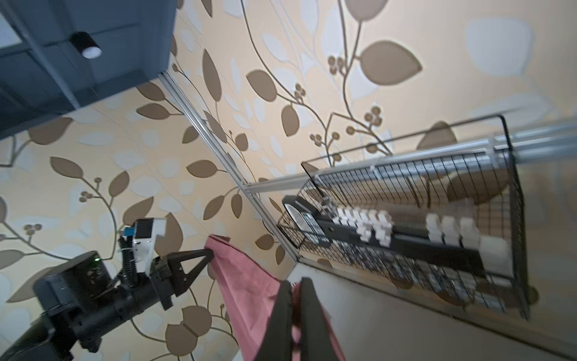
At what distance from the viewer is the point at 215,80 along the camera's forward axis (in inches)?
23.74

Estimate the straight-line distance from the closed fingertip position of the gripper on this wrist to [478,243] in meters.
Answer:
0.195

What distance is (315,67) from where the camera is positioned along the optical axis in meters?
0.374

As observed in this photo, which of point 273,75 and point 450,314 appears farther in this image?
point 450,314

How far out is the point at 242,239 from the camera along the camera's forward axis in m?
0.908

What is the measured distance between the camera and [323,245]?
0.419 m

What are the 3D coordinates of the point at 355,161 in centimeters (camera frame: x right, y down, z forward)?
(13.4, -2.9, 44.1)

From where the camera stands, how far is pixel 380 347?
0.523 metres

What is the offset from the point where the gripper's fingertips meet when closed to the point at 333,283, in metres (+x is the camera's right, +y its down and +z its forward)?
(0.149, 0.331, 0.673)

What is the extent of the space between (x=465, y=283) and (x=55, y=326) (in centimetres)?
54.1

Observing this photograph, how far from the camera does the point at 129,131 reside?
2.307 feet

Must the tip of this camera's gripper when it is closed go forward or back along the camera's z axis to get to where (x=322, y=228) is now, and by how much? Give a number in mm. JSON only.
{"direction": "forward", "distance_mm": 274}

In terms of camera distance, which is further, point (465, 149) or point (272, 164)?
point (272, 164)

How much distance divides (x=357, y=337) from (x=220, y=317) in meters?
0.550

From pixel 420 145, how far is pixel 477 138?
71 millimetres

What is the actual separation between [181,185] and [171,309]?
42.0cm

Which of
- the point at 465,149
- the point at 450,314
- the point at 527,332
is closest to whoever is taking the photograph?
the point at 465,149

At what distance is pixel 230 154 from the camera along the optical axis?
0.852 m

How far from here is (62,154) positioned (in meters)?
0.603

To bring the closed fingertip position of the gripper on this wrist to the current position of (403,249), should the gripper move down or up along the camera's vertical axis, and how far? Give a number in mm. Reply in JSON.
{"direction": "down", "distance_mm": 34}

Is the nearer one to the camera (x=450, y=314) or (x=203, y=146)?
(x=450, y=314)

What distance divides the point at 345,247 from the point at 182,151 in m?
0.725

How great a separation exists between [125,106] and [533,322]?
121.4 cm

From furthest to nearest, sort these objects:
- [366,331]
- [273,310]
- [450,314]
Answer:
[366,331]
[450,314]
[273,310]

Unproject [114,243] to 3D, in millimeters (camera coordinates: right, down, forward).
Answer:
(-584, 205, 653)

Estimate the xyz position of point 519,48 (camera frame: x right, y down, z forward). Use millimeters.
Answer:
(239, -127, 214)

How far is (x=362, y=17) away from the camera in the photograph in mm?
285
